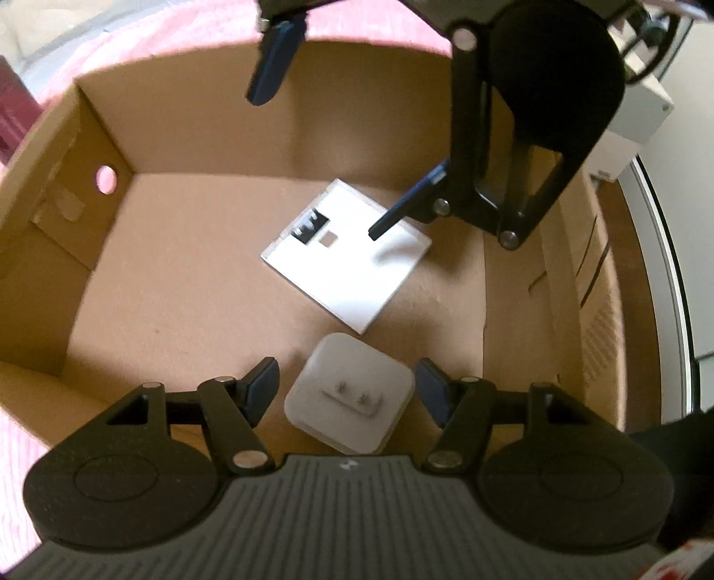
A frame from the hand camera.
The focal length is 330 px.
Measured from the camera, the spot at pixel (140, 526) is 0.03 metres away.
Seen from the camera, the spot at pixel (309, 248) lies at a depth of 0.24 metres.
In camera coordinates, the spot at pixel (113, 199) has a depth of 0.24 metres.
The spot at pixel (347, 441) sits 0.17 metres from the camera.
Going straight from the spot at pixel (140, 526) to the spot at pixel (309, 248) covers 0.21 metres.
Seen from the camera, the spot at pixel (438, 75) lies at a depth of 0.15 metres.
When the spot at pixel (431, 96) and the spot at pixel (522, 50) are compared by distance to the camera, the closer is the spot at pixel (522, 50).
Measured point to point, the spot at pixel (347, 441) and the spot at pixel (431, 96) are 0.20 metres apart.
